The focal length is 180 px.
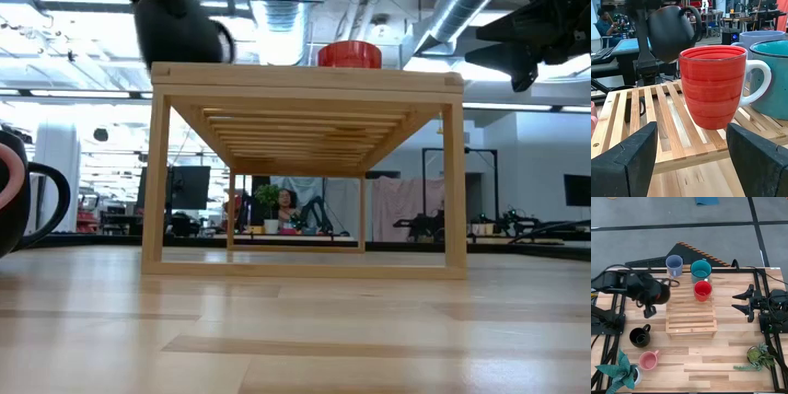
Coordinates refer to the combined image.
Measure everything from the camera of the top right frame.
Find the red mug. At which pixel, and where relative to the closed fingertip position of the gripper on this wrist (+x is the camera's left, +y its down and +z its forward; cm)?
(712,87), offset (-2.4, -3.3, 11.0)

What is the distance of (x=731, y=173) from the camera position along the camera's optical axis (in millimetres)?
420

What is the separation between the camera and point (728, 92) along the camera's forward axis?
22.5cm

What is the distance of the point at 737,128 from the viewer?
0.094m

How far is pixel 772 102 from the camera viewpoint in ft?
0.901

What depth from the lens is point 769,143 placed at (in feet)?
0.257

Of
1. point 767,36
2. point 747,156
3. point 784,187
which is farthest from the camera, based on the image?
point 767,36

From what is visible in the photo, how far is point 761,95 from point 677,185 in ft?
0.904

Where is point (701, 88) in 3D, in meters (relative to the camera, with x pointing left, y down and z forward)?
(-0.014, -0.012, 0.225)

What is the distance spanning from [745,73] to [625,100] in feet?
0.855

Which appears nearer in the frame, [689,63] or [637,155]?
[637,155]

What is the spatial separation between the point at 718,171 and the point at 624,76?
1.028 m

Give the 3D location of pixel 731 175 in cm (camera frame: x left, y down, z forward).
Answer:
(-9.6, 18.0, 41.4)

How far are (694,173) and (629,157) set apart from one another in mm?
399

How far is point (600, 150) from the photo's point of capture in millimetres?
241

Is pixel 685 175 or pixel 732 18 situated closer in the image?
pixel 685 175

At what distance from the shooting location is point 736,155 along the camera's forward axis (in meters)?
0.093

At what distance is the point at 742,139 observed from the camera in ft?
0.279
